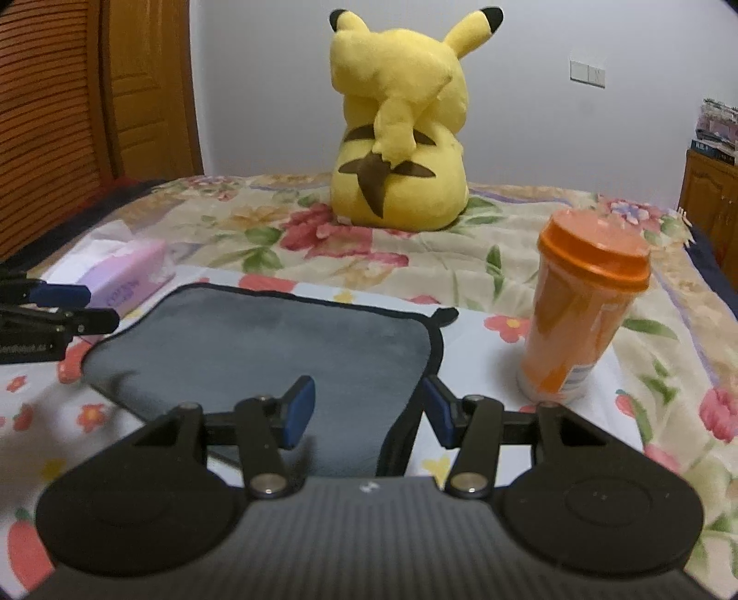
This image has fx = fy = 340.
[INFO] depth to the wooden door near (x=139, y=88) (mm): 1098
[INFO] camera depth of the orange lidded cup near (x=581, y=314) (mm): 179
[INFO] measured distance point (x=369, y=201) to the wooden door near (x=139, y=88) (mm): 1526
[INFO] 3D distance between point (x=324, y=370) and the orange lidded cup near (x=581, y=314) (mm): 184
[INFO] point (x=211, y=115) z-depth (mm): 1544
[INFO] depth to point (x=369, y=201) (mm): 506
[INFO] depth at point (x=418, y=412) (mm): 224
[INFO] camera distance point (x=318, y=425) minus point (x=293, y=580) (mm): 168
